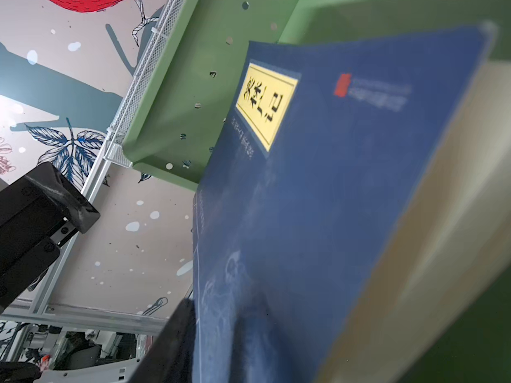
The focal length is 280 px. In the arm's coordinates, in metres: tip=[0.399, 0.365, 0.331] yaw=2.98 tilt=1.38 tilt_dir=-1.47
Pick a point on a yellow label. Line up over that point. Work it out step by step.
Yellow label: at (267, 88)
Where the gripper would land: (248, 310)
Error right in the image ≈ 0.016 m
Error up in the image ≈ 0.110 m
Image right, in the arm's axes = (cos(yaw), sin(yaw)) = (cos(2.98), sin(2.98)) = (-0.987, 0.161)
Image up, in the arm's axes = (-sin(yaw), cos(yaw)) = (-0.161, -0.987)
Move = error right · image right + error up · image up = 0.016 · (-0.987, 0.161) + 0.110 · (-0.161, -0.987) = (-0.034, -0.106) m
Target = tip + move = (0.399, 0.365) + (-0.034, -0.106) = (0.365, 0.259) m
Distance to move = √((-0.034)² + (-0.106)²) = 0.111 m
Already lined up (within 0.02 m)? 0.111 ≥ 0.02, so no
